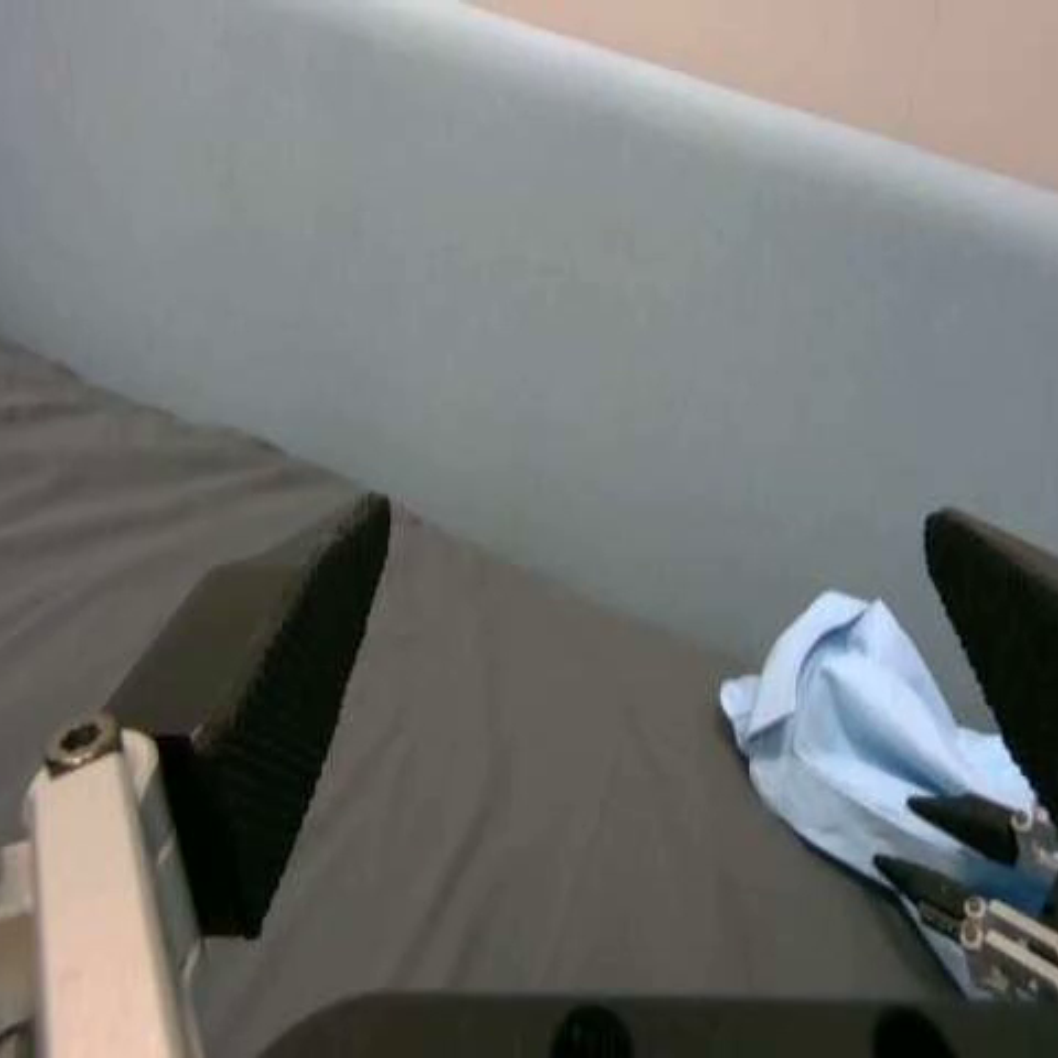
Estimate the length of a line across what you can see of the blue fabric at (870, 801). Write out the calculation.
Physical span ≈ 12.3 cm
Edges: (819, 847), (957, 727)
Apparent span = √((957 - 819)² + (847 - 727)²) = 183 px
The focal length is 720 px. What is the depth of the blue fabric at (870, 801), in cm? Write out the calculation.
Distance = focal length × physical span / apparent span = 720 × 12.3 / 183 = 48.4 cm
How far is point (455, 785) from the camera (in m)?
0.410
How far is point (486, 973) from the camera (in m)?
0.327
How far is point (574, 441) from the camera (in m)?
0.694
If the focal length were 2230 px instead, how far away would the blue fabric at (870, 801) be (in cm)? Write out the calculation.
Distance = focal length × physical span / apparent span = 2230 × 12.3 / 183 = 149.9 cm
